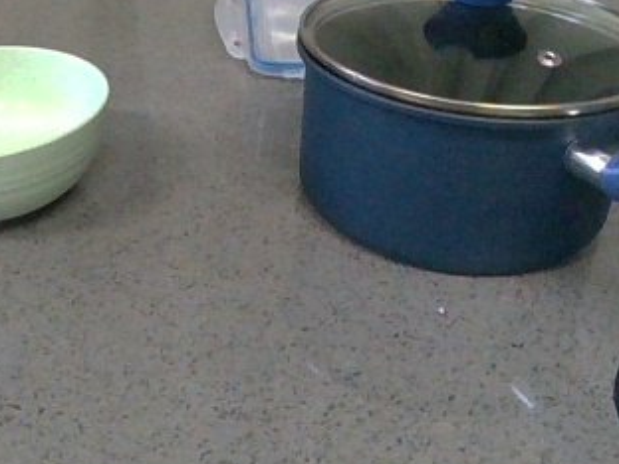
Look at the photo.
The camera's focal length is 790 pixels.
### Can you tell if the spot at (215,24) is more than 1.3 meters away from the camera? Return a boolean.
false

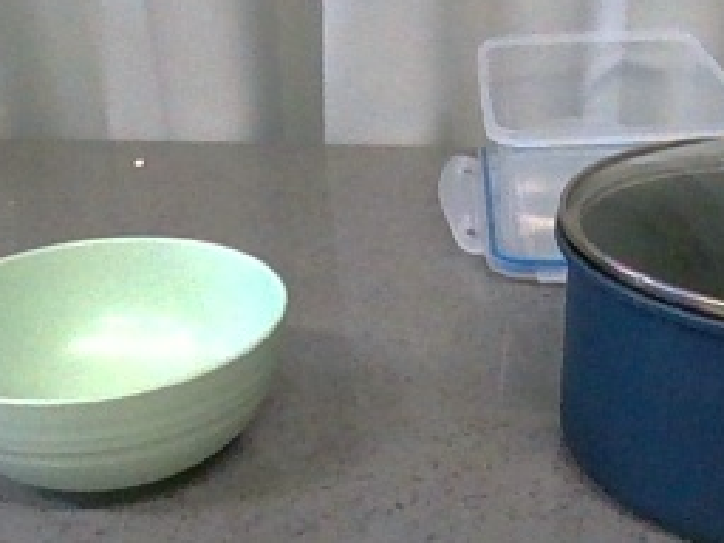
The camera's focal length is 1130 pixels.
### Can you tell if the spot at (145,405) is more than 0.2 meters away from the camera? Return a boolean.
true

